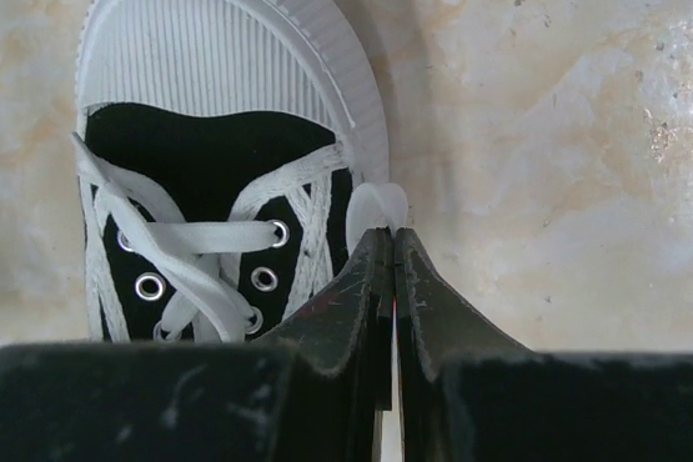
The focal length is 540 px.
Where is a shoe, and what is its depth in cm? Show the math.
Position in the image: (232, 137)
Endpoints: (76, 150), (384, 127)
Apparent span = √((384 − 76)² + (150 − 127)²) = 309 px
Actual span ≈ 9.2 cm
Depth = focal length × actual span / apparent span = 540 × 9.2 / 309 = 16.1 cm
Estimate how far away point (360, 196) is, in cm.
16.3
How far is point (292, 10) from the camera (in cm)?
15.7
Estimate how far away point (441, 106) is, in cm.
18.9
